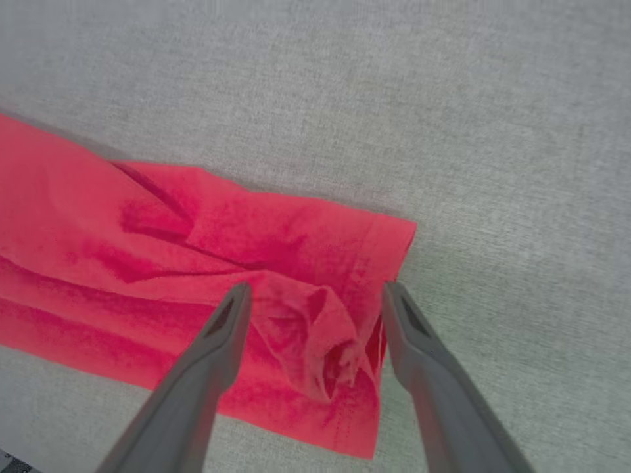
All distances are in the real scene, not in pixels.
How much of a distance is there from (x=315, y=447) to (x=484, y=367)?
8.7 cm

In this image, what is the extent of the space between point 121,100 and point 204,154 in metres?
0.062

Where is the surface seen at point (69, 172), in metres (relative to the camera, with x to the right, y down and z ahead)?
(-0.125, -0.032, 0.161)

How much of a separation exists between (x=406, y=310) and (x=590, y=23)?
0.597 ft

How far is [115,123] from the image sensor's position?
0.581 ft

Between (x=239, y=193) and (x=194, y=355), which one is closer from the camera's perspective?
(x=194, y=355)

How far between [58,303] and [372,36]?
0.710ft

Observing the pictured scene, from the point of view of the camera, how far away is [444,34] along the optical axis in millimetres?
164

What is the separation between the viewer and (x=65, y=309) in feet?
0.545

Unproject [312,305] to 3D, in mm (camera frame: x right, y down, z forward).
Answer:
(-1, 29, 138)

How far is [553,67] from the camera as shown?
15.6cm

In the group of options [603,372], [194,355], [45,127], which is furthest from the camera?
[45,127]

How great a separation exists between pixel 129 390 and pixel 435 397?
0.544ft

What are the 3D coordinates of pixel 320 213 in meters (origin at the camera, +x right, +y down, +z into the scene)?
(0.002, -0.010, 0.143)

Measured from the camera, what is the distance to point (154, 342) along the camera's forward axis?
6.27 inches

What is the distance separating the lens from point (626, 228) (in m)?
0.144

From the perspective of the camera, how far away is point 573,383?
0.141 metres

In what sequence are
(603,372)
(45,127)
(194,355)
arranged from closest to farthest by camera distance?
(194,355) < (603,372) < (45,127)

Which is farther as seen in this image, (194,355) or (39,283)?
(39,283)

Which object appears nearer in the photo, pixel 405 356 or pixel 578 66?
pixel 405 356

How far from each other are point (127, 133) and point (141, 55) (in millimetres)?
47

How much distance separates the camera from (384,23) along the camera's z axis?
0.168m

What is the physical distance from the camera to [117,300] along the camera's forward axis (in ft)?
0.534
